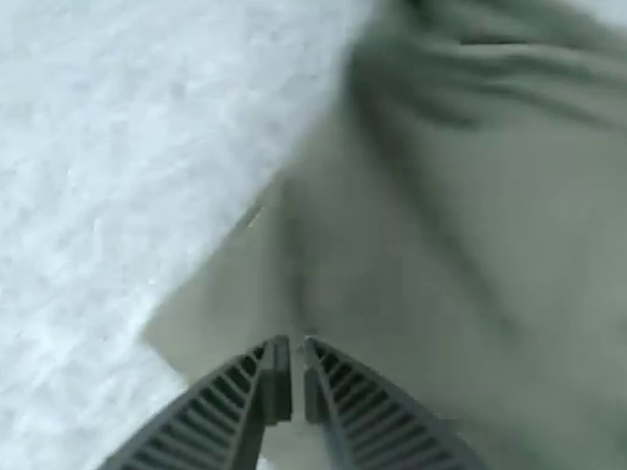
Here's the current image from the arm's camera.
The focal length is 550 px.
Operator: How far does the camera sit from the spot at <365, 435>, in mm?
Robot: Approximately 96 millimeters
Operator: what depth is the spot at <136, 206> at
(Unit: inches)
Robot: Approximately 8.7 inches
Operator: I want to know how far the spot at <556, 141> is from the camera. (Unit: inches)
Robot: Approximately 7.4 inches
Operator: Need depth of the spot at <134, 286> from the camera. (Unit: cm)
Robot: Approximately 21.5 centimeters
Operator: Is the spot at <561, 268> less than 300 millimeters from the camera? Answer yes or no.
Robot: Yes
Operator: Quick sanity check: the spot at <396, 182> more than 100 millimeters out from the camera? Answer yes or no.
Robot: Yes
